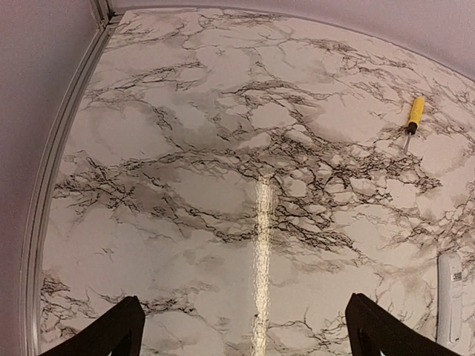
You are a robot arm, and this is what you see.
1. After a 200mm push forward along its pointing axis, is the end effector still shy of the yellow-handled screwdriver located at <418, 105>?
yes
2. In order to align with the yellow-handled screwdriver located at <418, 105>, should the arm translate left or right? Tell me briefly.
Right for the yellow-handled screwdriver located at <418, 105>.
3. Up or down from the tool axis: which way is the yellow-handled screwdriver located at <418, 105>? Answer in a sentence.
Move the gripper up.
